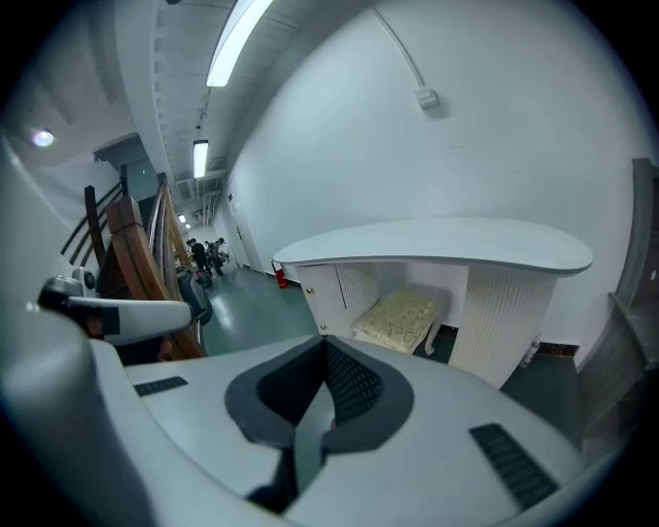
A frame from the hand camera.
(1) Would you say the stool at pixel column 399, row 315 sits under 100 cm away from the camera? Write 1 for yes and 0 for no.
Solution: 1
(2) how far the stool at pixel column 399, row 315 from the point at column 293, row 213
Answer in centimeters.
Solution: 130.7 cm.
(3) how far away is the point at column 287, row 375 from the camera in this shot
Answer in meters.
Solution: 0.071 m.
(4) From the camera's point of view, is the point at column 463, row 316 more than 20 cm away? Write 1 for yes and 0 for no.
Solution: 1
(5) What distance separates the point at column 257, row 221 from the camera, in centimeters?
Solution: 222.4 cm.
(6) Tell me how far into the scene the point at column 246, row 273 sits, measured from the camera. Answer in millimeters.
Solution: 3416 mm.
